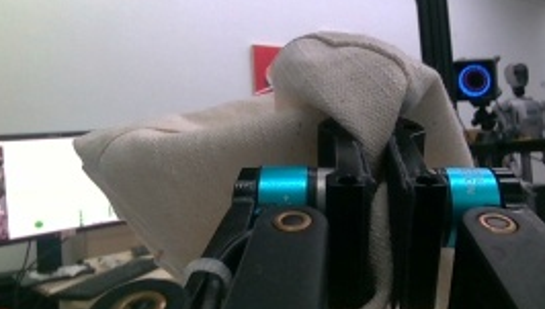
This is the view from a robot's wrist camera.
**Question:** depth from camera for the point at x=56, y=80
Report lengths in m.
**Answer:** 2.98

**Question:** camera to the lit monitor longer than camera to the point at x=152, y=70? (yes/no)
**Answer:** no

